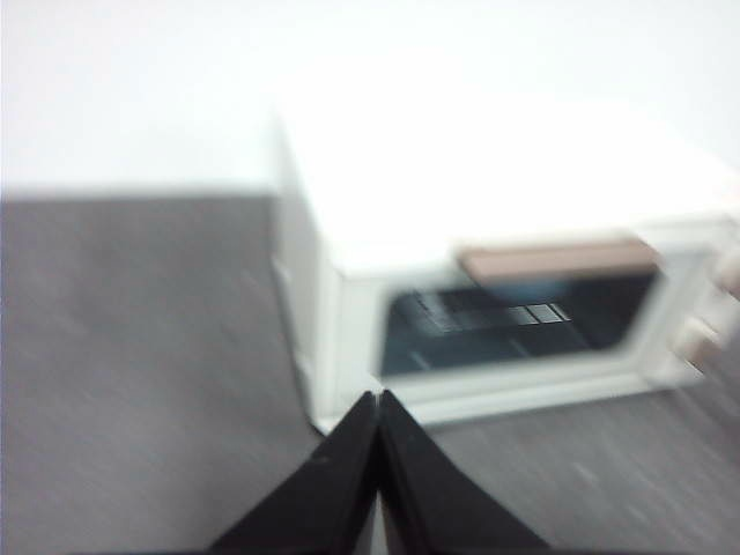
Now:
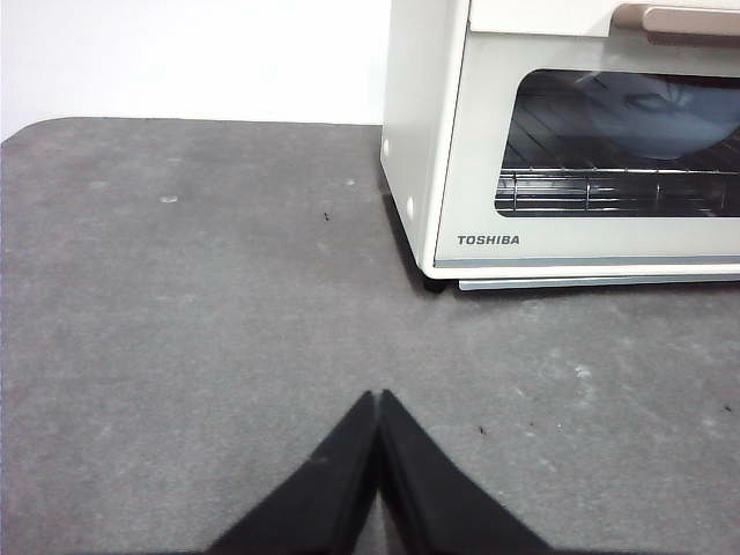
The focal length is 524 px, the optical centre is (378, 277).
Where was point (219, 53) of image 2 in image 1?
[107, 132]
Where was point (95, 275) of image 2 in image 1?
[6, 442]
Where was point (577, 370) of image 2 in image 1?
hidden
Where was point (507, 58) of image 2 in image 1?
[375, 290]
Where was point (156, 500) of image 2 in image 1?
out of view
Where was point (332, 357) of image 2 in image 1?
hidden
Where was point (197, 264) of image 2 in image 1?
[105, 414]
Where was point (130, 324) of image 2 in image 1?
[48, 504]
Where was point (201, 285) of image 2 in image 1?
[112, 443]
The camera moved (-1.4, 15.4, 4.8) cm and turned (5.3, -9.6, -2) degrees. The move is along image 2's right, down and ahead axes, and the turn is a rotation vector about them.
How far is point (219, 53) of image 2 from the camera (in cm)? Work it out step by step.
Match in image 1: (107, 132)
Lens distortion: small
Without the rotation = (107, 132) rotated by (-5.3, 9.6, 2) degrees = (218, 184)
Disparity in y = 184 − 53 = 131 px
Pixels from centre = 184 − 277 = -93 px
Depth = (focal length × move down − pixels from centre × move ahead) ÷ disparity = (524 × 15.4 − (-93) × 4.8) ÷ 131 = (8069.6 − (-446.4)) ÷ 131 = 8516 ÷ 131 = 65.0 cm
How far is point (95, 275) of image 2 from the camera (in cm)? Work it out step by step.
Match in image 1: (6, 442)
Lens distortion: small
Without the rotation = (6, 442) rotated by (-5.3, 9.6, 2) degrees = (110, 467)
Disparity in y = 467 − 275 = 192 px
Pixels from centre = 467 − 277 = 190 px
Depth = (focal length × move down − pixels from centre × move ahead) ÷ disparity = (524 × 15.4 − 190 × 4.8) ÷ 192 = (8069.6 − 912) ÷ 192 = 7157.6 ÷ 192 = 37.3 cm
